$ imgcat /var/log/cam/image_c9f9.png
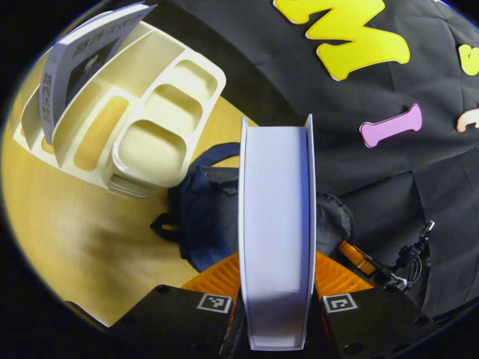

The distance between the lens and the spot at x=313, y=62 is 36.3 centimeters.
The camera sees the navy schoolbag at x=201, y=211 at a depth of 37.2 centimeters.
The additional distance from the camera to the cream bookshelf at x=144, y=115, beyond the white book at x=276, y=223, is 9.8 centimeters.
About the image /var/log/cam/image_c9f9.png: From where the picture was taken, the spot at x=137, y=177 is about 19.7 centimeters away.
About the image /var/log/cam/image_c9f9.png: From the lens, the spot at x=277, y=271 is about 8.7 centimeters away.
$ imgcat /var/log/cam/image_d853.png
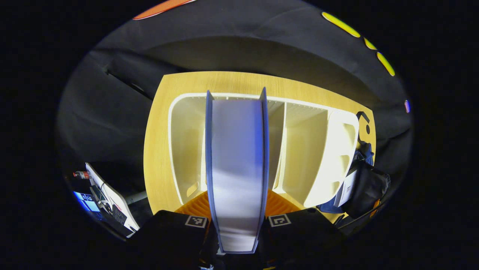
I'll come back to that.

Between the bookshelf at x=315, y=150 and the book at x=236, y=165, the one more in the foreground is the book.
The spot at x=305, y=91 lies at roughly 34.2 centimeters from the camera.
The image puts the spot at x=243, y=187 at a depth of 8.5 centimeters.
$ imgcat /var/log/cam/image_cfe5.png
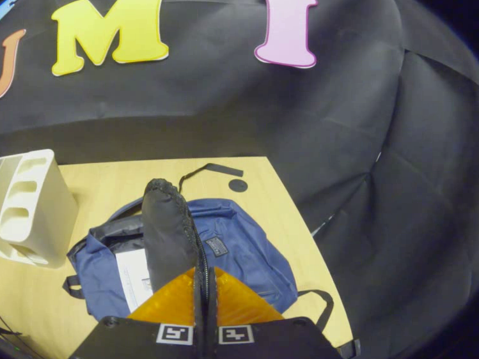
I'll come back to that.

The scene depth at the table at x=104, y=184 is 54.3 centimeters.
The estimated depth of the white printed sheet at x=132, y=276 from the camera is 33.0 centimeters.
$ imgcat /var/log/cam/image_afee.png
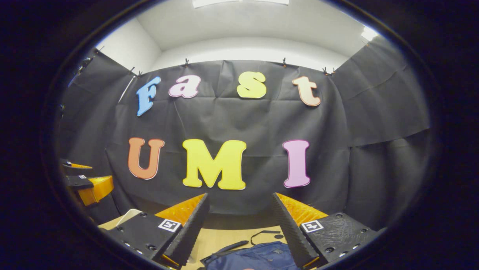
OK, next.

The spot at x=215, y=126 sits 71.9 centimeters from the camera.
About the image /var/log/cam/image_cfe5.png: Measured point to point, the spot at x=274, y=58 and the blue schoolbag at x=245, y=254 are 54.2 centimeters apart.
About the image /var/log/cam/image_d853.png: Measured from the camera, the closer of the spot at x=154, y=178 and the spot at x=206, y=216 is the spot at x=206, y=216.
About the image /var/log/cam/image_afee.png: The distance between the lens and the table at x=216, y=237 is 52.1 centimeters.
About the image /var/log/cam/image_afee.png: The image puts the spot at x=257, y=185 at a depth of 62.7 centimeters.
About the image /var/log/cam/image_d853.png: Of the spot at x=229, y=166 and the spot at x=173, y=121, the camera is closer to the spot at x=229, y=166.
